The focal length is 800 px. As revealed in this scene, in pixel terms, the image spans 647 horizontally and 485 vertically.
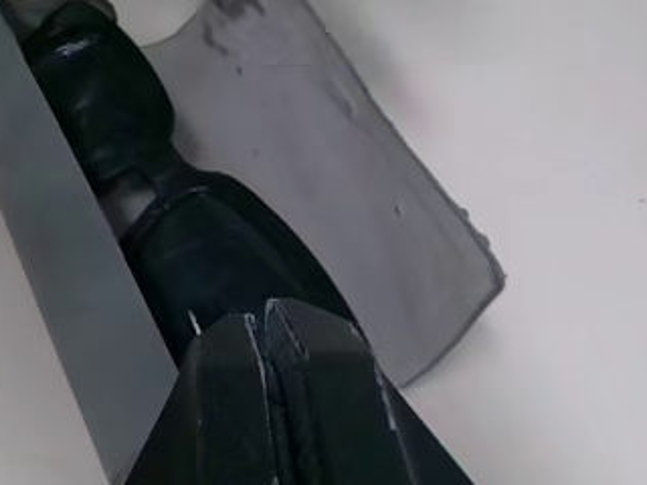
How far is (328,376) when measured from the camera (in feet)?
0.240

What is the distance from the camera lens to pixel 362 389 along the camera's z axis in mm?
73

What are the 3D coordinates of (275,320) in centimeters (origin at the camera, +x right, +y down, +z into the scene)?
(-0.5, 0.8, 8.6)

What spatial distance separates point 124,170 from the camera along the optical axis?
20.5 centimetres

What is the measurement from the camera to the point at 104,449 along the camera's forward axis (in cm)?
17.0

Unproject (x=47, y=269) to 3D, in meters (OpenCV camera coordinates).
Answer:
(-0.066, 0.006, 0.184)

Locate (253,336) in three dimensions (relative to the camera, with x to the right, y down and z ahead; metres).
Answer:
(-0.007, 0.010, 0.083)

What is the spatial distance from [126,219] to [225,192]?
2.6 centimetres

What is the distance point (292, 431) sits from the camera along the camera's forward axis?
7.1 cm

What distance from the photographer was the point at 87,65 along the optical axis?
0.708 ft

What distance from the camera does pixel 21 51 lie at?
210 mm

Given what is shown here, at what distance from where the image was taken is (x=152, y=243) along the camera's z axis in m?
0.190

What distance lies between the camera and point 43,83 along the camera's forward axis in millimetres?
212
